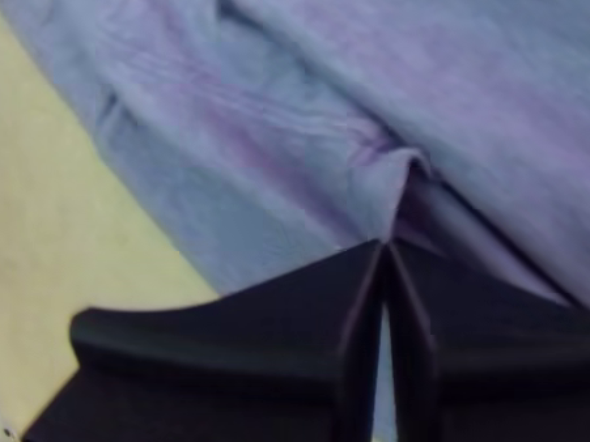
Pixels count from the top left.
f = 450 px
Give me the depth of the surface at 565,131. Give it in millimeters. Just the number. 113
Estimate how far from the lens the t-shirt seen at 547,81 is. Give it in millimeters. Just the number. 114
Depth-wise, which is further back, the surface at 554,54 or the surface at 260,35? surface at 260,35
